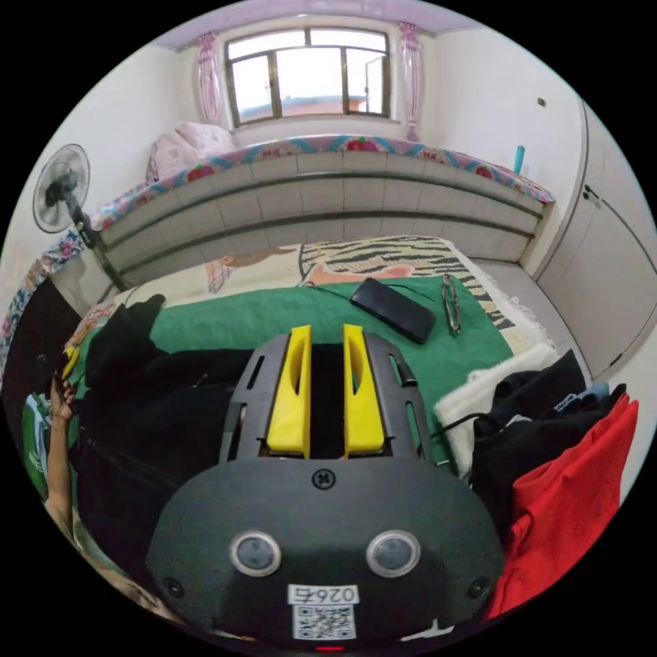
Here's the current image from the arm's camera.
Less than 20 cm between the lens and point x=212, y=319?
No

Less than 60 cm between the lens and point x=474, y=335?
Yes

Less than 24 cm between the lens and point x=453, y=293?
No

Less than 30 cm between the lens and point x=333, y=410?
Yes

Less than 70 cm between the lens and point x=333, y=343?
Yes

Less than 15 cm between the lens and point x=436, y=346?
No

